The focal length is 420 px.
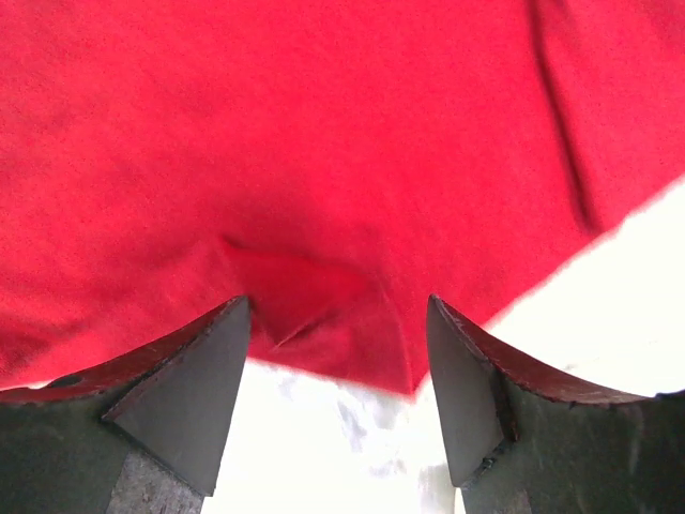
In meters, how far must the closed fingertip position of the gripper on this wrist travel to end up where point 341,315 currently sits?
0.05

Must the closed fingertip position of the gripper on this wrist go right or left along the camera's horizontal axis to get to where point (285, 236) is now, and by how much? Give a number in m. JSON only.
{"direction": "left", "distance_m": 0.022}

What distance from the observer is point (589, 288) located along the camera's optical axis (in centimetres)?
23.6

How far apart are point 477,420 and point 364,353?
4.96 inches

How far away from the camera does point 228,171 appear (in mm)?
160

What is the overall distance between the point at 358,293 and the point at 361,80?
0.303 ft

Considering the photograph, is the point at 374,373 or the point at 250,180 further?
the point at 374,373

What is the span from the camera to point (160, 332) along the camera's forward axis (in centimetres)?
18.0

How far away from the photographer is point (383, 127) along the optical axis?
16.6cm

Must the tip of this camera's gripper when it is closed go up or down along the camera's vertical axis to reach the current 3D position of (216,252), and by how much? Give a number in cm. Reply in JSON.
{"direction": "up", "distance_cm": 2.0}

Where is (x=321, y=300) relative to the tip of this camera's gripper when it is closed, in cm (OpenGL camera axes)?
(-0.8, -0.2, -4.3)

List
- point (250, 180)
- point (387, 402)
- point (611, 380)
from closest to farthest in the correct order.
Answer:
1. point (250, 180)
2. point (387, 402)
3. point (611, 380)

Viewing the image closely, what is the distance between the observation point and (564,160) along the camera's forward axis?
0.622 feet

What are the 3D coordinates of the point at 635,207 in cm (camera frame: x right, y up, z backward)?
(14.0, 2.3, -20.5)

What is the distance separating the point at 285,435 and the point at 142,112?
175mm

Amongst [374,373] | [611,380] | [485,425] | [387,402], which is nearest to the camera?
[485,425]

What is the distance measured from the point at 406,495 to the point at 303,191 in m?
0.23

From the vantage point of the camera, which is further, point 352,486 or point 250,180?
point 352,486

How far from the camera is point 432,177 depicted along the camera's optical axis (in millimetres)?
179

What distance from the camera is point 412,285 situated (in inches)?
7.96

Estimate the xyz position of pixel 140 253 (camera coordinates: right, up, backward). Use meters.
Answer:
(-0.083, 0.001, -0.165)

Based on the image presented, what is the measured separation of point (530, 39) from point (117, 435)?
18.2 cm

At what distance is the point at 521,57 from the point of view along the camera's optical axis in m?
0.16

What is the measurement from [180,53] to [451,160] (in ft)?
0.36

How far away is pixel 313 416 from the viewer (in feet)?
0.75

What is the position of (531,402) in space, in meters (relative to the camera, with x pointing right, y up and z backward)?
(0.027, -0.022, -0.062)

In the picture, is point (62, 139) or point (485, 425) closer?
point (485, 425)
